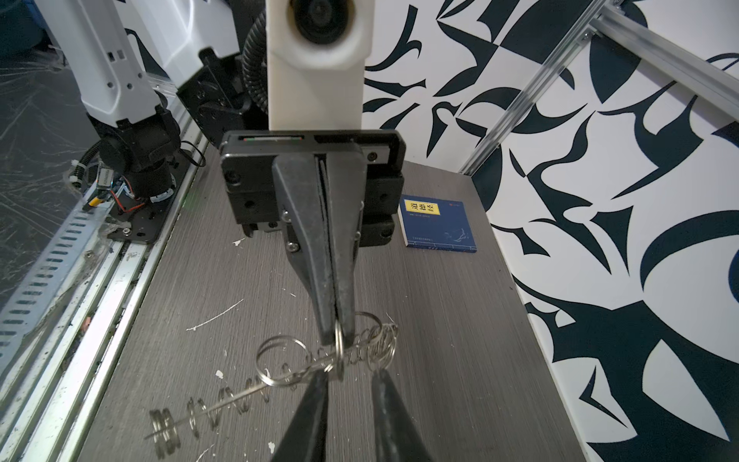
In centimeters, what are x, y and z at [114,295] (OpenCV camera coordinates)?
(-32.1, 7.8, 34.8)

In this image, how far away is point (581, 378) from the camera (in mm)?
481

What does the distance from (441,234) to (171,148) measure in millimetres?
530

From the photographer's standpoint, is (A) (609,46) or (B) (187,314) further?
(A) (609,46)

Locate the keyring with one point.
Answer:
(239,394)

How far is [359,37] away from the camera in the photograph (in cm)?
9.5

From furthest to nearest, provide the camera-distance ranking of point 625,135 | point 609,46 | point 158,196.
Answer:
point 609,46 → point 625,135 → point 158,196

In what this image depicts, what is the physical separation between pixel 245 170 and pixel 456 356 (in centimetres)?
46.6

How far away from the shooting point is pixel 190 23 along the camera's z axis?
191 millimetres

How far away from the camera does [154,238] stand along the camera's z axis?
1.320ft

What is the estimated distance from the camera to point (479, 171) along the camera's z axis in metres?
0.81

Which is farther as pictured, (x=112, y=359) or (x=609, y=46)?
(x=609, y=46)

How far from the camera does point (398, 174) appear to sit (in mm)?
163

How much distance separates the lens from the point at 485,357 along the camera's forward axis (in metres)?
0.47

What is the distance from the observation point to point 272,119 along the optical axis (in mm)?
146

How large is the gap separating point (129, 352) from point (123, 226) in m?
0.18

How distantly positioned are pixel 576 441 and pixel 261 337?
556 millimetres

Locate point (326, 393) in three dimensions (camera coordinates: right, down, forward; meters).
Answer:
(-0.009, 0.050, 0.087)
